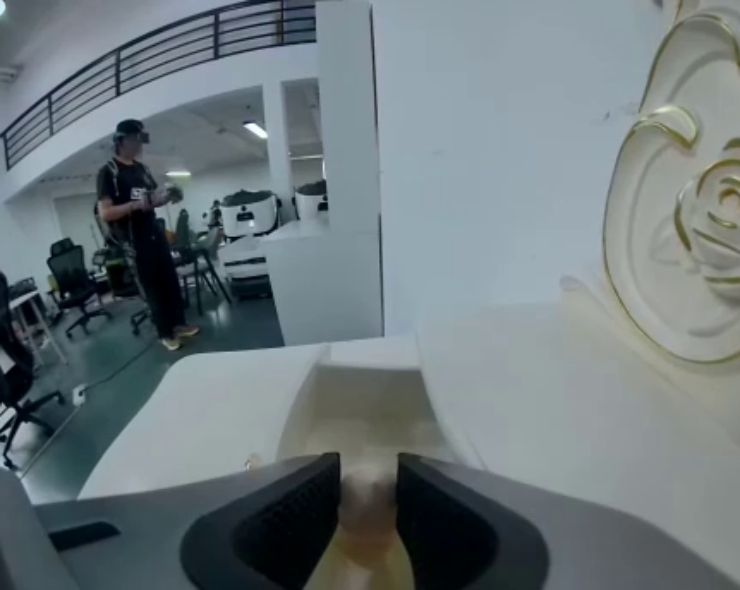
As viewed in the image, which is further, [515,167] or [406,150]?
[406,150]

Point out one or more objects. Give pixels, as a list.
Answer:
- person (145,230)
- rose (733,215)

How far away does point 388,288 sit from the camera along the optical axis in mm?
1192

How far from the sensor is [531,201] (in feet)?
0.763

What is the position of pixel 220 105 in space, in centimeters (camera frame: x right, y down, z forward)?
(-200.3, -261.2, 282.8)

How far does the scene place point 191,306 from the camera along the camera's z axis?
8.269 ft

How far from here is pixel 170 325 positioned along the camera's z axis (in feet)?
6.032

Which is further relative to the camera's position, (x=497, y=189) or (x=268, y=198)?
(x=268, y=198)

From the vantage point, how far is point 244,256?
4.210 ft

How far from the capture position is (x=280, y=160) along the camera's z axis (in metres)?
2.846

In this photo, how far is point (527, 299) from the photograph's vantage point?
25.0 centimetres

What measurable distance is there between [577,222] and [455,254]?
27.3cm

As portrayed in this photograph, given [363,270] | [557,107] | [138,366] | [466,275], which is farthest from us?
[138,366]

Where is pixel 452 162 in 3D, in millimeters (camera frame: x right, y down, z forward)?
(141, -233, 415)

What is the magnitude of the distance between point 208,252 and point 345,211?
186.0 cm

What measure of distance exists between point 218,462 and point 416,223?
65.1 cm

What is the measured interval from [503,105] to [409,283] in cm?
59.6

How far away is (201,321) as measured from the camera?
2229mm
